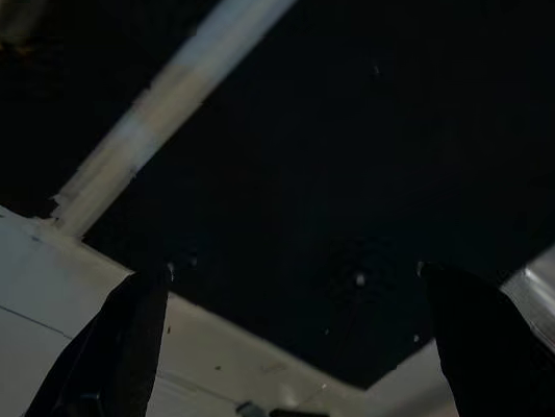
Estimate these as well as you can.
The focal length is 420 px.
**the depth at the spot at (124, 286)?
A: 18 cm
B: 9 cm
C: 13 cm**
B

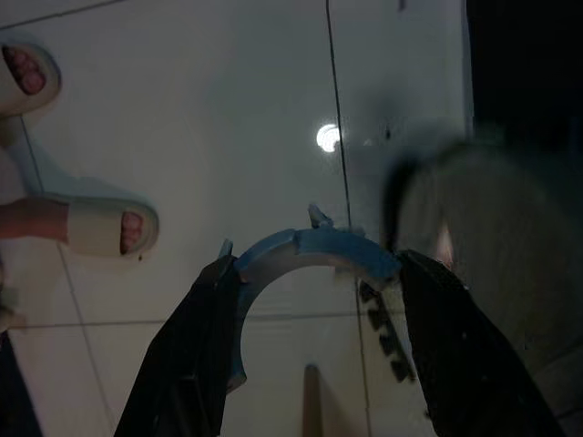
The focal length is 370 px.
**the depth at the spot at (223, 297)?
A: 9 cm
B: 15 cm
C: 25 cm**
A

